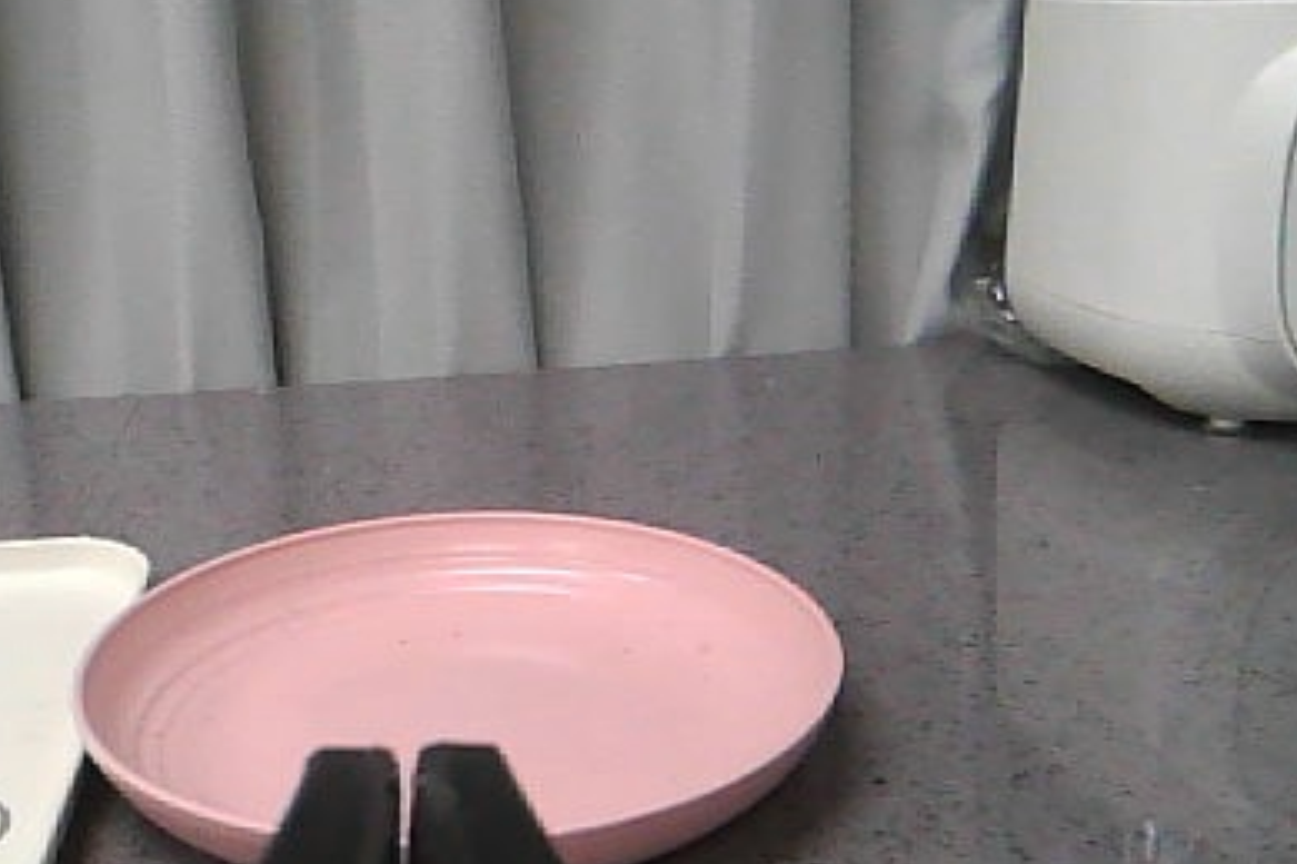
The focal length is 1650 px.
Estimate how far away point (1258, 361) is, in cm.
60.9
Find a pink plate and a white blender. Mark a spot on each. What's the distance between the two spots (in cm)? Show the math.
Pink plate: pixel (461, 658), depth ≈ 47.2 cm
White blender: pixel (1261, 175), depth ≈ 58.4 cm
Gap in the image plane ≈ 32.5 cm
Depth gap = 58.4 - 47.2 = 11.2 cm
Total distance = √(gap in the image plane² + depth gap²) = √(32.5² + 11.2²) = 34.4 cm
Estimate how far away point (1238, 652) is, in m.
0.466
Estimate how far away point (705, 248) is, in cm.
80.6
